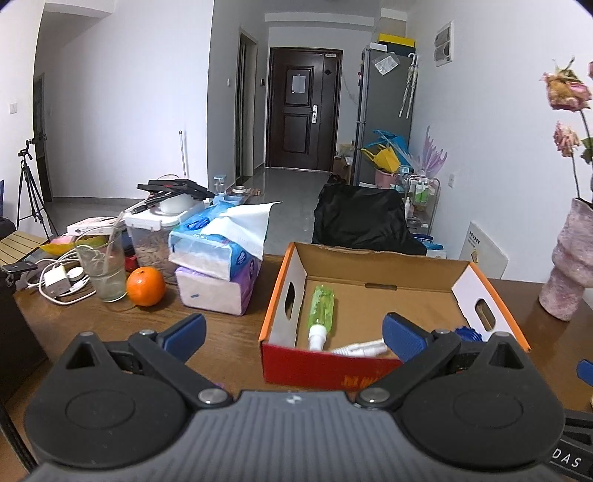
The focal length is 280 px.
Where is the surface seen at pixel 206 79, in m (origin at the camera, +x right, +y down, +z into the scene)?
(-0.818, -1.550, 2.135)

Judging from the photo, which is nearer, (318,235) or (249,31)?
(318,235)

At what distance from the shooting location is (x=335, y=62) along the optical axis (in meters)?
3.709

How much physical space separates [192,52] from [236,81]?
0.898m

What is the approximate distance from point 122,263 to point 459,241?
1627mm

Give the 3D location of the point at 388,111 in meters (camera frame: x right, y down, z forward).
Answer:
(0.955, -1.399, 2.504)

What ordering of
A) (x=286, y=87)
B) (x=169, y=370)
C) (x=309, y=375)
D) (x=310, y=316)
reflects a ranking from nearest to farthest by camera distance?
1. (x=169, y=370)
2. (x=309, y=375)
3. (x=310, y=316)
4. (x=286, y=87)

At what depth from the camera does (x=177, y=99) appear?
7.307ft

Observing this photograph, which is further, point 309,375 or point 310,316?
point 310,316

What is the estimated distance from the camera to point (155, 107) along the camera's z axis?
2268 millimetres

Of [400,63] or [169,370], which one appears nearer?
[169,370]

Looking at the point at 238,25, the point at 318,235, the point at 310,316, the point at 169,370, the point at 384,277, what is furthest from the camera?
the point at 238,25

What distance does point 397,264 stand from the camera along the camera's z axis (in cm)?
45.1

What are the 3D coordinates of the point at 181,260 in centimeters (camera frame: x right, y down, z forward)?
(-16.0, 1.8, 36.7)

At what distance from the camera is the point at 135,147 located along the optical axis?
247.7cm

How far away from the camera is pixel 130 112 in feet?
7.546

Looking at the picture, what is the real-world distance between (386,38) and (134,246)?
3133mm

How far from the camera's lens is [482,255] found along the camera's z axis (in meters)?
1.140

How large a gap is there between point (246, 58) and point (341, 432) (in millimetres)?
4214

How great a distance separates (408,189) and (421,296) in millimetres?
1552

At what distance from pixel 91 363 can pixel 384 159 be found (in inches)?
103.06

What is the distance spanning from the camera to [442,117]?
170.8 centimetres

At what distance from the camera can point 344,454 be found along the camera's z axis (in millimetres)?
41
